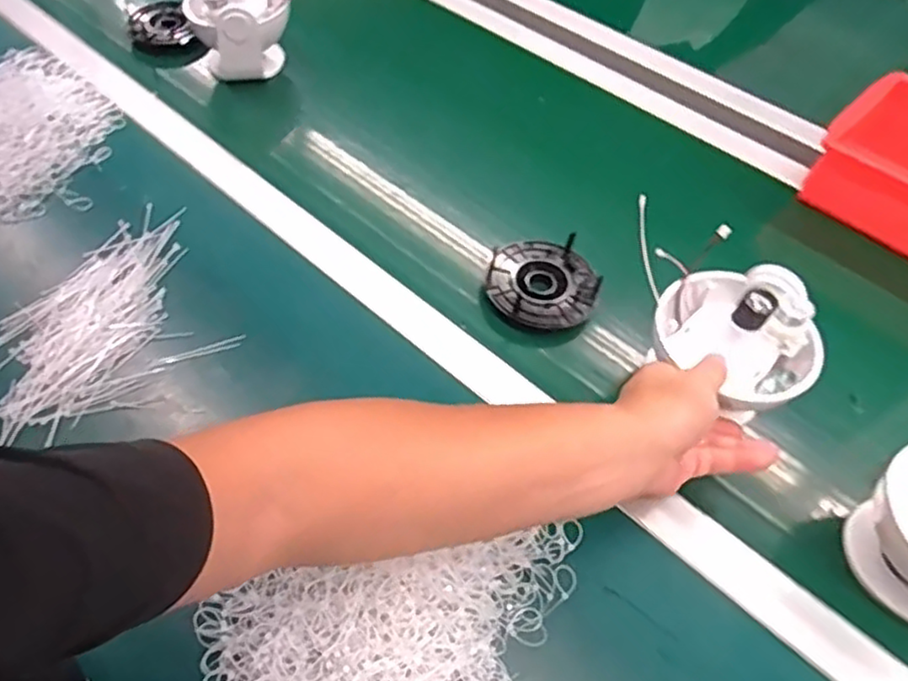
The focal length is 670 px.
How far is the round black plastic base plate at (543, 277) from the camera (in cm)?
61.5
